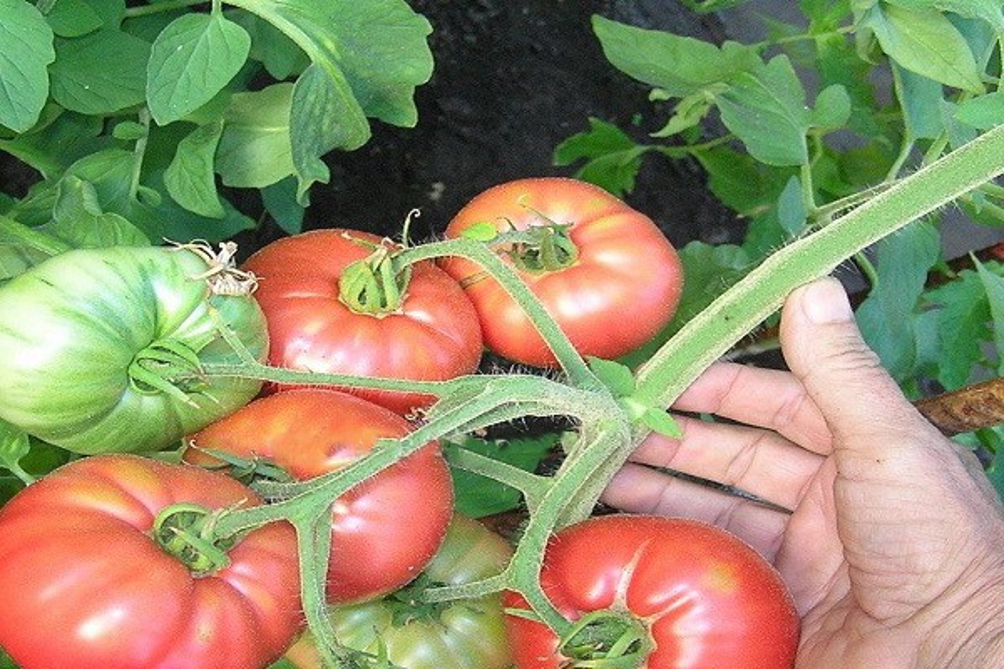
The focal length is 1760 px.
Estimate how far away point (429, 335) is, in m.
0.57
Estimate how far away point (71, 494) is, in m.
0.49
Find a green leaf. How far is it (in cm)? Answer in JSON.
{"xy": [671, 57], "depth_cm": 66.2}
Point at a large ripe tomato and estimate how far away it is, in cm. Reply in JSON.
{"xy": [368, 509], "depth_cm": 51.9}
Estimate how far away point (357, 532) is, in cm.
51.9
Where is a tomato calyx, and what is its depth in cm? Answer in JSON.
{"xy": [193, 537], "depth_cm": 47.5}
